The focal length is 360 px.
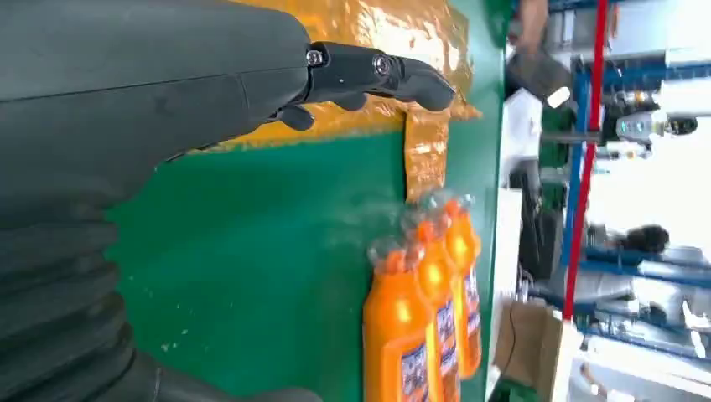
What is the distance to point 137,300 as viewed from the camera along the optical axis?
20.7 cm

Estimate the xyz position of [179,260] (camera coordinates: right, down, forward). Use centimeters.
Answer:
(-11.6, 3.6, 22.8)

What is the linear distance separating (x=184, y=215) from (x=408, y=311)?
0.855 ft

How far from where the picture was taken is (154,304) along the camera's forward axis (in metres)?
0.22

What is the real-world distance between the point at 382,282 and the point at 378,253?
33 millimetres

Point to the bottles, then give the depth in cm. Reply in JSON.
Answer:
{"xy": [418, 318], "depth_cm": 40.3}

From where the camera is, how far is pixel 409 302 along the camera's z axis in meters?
0.40

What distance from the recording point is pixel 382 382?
15.53 inches

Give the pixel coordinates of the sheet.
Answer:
(377, 24)

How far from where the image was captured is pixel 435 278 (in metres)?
0.44

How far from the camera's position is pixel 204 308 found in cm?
24.5

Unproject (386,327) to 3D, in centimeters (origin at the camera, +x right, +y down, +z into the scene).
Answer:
(2.7, 13.6, 39.0)

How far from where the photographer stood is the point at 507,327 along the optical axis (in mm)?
1045

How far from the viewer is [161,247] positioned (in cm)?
21.7
